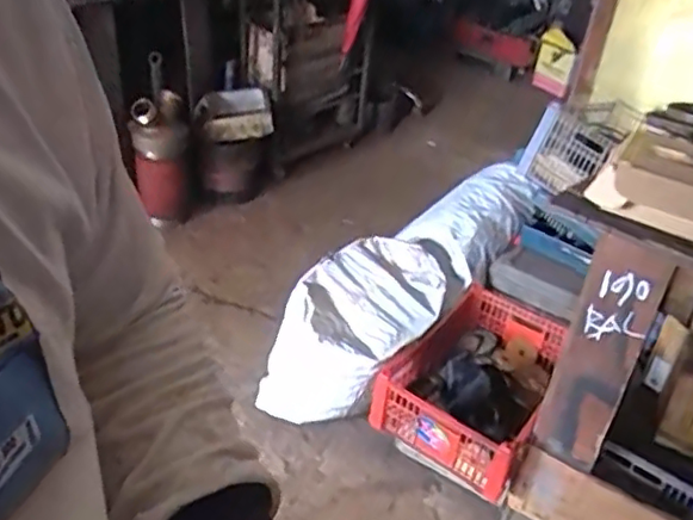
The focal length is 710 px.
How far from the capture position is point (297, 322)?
152.2 cm

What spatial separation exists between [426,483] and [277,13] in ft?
4.941

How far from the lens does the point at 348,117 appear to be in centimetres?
272.5

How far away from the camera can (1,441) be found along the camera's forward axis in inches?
8.54

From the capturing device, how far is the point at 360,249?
1668mm

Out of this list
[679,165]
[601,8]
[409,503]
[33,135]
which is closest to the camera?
[33,135]

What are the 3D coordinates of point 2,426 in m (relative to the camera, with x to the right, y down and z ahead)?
(-0.106, 0.051, 0.217)

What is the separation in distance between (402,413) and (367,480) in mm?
232

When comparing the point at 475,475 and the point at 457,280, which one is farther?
the point at 457,280

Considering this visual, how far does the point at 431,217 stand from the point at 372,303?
0.329 m

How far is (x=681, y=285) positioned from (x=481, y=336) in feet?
1.886

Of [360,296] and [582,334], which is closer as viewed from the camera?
[582,334]

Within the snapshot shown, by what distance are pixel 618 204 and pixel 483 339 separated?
2.379 feet

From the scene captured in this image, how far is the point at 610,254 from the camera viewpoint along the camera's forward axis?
111.8 cm

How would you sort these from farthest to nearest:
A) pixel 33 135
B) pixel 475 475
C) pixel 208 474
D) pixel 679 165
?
1. pixel 475 475
2. pixel 679 165
3. pixel 208 474
4. pixel 33 135

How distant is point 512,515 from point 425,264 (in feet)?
1.933

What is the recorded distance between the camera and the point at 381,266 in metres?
1.663

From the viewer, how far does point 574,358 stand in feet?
4.119

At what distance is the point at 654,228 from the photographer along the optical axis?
3.452 ft

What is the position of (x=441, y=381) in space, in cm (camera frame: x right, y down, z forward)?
(21.1, 26.8, 156.3)

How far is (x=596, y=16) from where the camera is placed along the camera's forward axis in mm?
2006

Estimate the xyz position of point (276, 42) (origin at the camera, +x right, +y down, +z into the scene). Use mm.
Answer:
(-233, -720, 2336)
